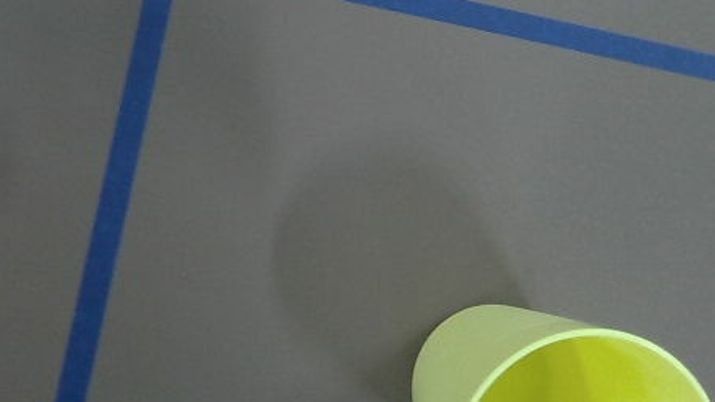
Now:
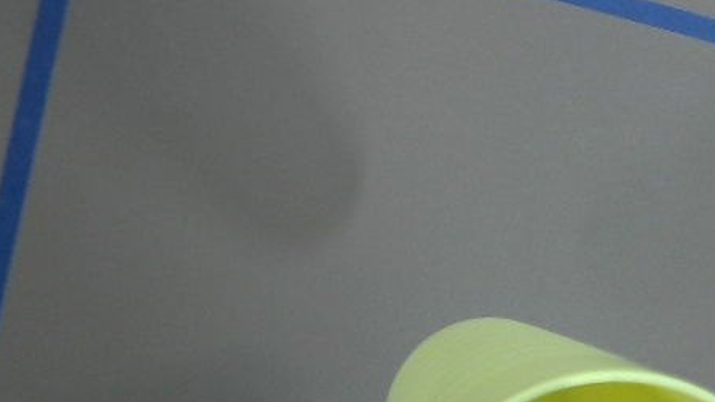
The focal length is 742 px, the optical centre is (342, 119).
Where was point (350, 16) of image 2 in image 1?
[439, 94]
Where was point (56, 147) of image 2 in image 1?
[145, 243]
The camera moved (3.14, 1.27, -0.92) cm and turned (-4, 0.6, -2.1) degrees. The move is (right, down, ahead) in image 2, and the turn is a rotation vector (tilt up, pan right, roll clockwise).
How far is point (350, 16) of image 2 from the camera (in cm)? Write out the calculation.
Same point in image 1: (439, 94)
Lens distortion: small
With the camera's turn undone = (439, 94) rotated by (4, -0.6, 2.1) degrees = (433, 45)
Parallax in x = 433 - 350 = 83 px
Pixels from centre = 433 - 342 = 91 px
Depth = (focal length · move right - pixels from centre · move ahead) / parallax = (742 · 3.14 - 91 · (-0.92)) / 83 = (2329.88 - (-83.72)) / 83 = 2413.6 / 83 = 29.1 cm
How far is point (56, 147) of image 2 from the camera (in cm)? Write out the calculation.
Same point in image 1: (145, 243)
Lens distortion: small
With the camera's turn undone = (145, 243) rotated by (4, -0.6, 2.1) degrees = (135, 183)
Parallax in x = 135 - 56 = 79 px
Pixels from centre = 135 - 342 = -207 px
Depth = (focal length · move right - pixels from centre · move ahead) / parallax = (742 · 3.14 - (-207) · (-0.92)) / 79 = (2329.88 - 190.44) / 79 = 2139.44 / 79 = 27.1 cm
